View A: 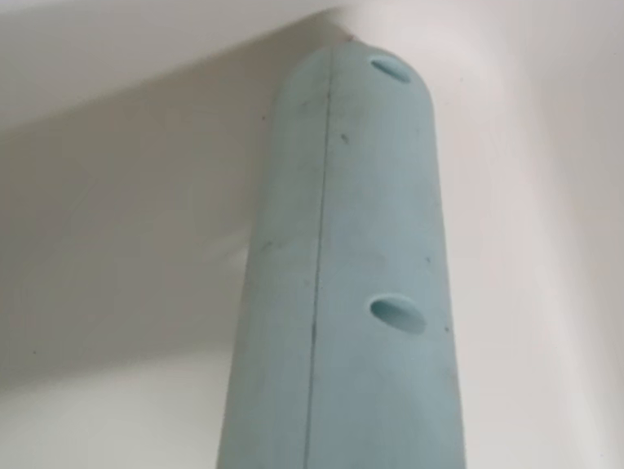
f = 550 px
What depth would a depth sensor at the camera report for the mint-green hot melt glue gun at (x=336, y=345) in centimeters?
8.2 cm

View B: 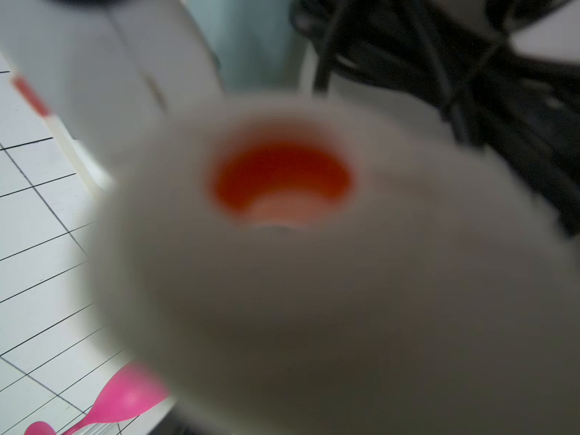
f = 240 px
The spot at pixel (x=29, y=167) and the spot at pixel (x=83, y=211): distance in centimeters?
8.0 cm

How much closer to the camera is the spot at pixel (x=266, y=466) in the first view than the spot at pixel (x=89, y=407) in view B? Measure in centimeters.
41.3 cm

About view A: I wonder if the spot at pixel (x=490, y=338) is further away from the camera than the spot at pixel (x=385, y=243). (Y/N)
Y

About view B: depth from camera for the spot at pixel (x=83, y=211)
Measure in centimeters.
40.8 cm

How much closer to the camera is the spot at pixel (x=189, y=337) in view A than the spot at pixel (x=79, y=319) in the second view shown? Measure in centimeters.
29.9 cm

